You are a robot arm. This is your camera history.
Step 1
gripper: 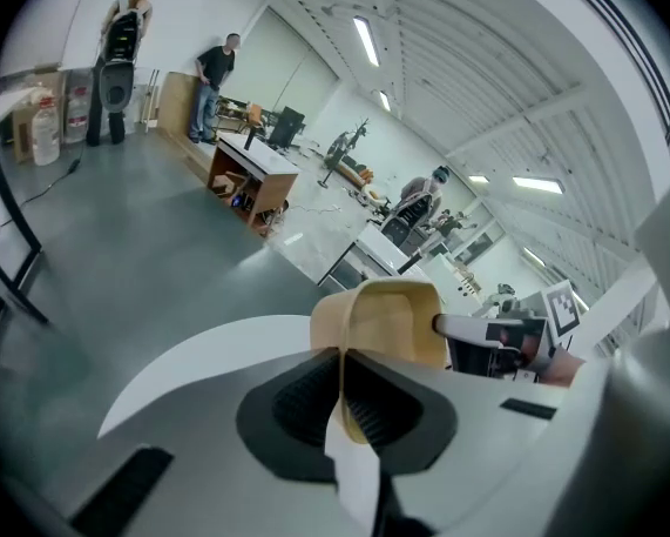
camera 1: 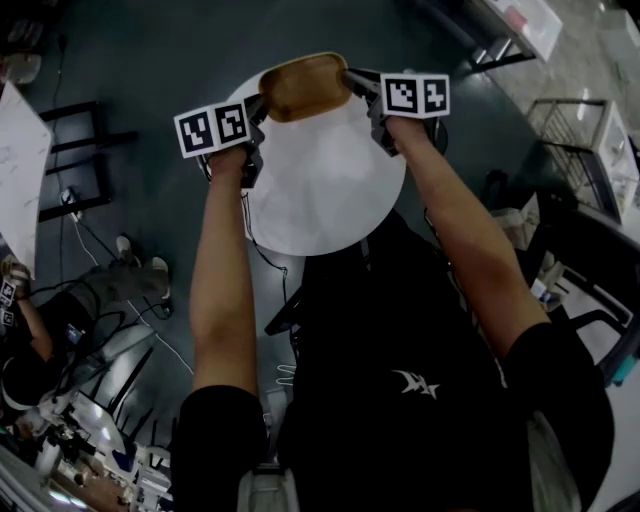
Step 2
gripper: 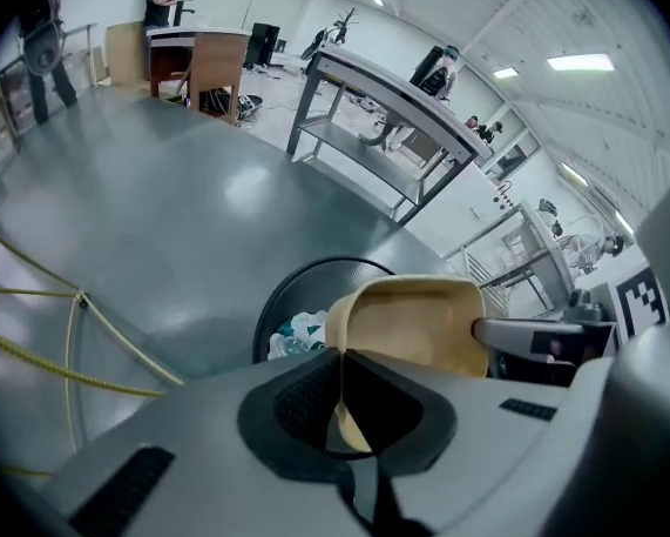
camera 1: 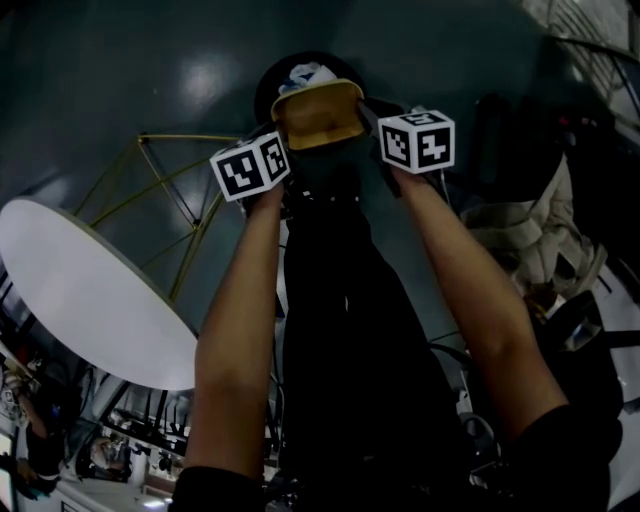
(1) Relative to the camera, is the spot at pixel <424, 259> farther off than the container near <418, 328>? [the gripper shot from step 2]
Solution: yes
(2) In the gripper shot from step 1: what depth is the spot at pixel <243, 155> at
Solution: 3.4 ft
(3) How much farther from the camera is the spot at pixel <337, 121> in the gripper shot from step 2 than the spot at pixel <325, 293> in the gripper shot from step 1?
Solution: 2.4 ft
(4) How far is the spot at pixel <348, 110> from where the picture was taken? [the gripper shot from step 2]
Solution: 8.3 ft
